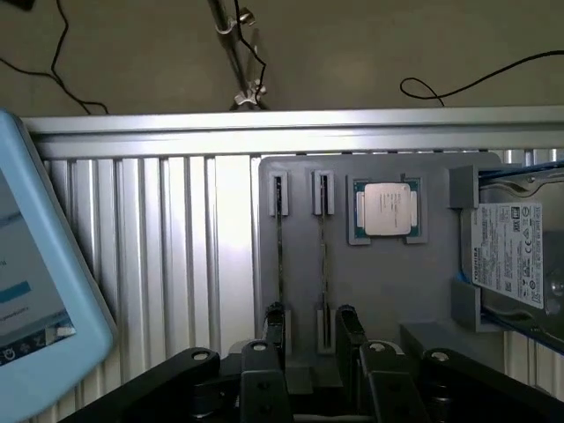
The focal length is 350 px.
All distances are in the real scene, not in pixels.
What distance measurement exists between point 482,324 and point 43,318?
330 millimetres

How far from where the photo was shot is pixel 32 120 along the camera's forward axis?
295 millimetres

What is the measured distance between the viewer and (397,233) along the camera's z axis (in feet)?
0.92

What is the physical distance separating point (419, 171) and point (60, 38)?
1.34 meters

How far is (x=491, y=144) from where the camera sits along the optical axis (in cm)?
30.0

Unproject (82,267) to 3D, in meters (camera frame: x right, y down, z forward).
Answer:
(-0.154, 0.040, 0.266)

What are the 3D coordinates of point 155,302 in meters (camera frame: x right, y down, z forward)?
(-0.109, 0.076, 0.300)

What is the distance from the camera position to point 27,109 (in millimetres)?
1147

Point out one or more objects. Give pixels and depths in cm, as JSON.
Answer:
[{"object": "hard drive", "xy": [511, 256], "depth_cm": 22.1}, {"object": "square silver processor", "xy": [386, 209], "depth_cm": 27.8}, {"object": "grey holder", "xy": [388, 291], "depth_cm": 29.1}, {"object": "light-blue tablet", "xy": [36, 291], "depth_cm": 26.1}]

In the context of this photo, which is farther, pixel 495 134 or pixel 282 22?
pixel 282 22

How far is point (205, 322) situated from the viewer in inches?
11.85

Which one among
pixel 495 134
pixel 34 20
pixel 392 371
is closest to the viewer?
pixel 392 371

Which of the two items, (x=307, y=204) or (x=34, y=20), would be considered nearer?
(x=307, y=204)

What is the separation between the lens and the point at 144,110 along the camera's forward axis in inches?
45.19

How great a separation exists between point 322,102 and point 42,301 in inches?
41.07

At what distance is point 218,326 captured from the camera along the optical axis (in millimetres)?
304

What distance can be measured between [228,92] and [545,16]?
3.626 feet

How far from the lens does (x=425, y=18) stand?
1166 millimetres
